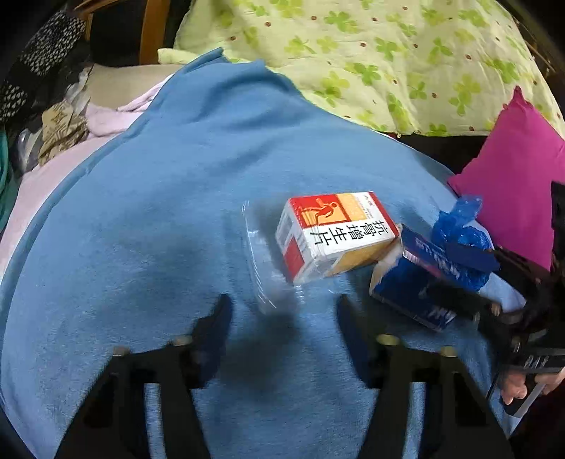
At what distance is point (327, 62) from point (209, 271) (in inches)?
28.89

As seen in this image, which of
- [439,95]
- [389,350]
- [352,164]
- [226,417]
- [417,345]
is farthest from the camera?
[439,95]

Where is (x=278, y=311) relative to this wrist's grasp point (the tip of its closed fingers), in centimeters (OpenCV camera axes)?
(-0.2, 1.2, 1.0)

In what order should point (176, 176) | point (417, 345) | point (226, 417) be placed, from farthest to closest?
point (176, 176) > point (417, 345) > point (226, 417)

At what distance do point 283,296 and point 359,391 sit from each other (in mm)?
88

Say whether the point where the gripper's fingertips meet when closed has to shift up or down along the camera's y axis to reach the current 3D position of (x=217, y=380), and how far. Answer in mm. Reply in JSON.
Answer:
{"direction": "down", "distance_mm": 45}

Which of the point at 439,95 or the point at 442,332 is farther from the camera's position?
the point at 439,95

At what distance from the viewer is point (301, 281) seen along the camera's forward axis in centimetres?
15.3

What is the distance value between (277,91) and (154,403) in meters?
0.49

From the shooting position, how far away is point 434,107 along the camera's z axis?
19.82 inches

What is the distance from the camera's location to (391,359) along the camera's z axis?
6.3cm

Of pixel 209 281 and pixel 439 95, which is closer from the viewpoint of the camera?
pixel 209 281

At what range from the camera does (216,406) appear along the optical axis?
0.09m

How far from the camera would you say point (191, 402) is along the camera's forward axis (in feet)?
0.15

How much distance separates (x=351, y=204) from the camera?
0.506ft

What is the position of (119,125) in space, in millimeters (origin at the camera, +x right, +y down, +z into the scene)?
(-285, -205, 257)

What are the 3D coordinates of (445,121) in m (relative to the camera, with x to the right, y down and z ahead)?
(0.558, -0.410, 0.493)

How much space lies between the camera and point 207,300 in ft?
0.43

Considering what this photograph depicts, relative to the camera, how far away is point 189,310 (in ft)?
0.41

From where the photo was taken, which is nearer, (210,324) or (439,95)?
(210,324)

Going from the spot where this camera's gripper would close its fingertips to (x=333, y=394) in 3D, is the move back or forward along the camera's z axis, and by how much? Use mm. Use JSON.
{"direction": "back", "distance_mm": 19}

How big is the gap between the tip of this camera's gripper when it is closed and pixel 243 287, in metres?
0.03

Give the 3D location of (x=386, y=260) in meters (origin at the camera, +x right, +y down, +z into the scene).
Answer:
(0.075, 0.013, 0.143)

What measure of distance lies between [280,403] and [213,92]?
42.4 cm

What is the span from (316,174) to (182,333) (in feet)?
0.72

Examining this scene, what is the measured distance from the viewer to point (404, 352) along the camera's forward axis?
0.215 feet

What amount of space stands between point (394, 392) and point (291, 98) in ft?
1.62
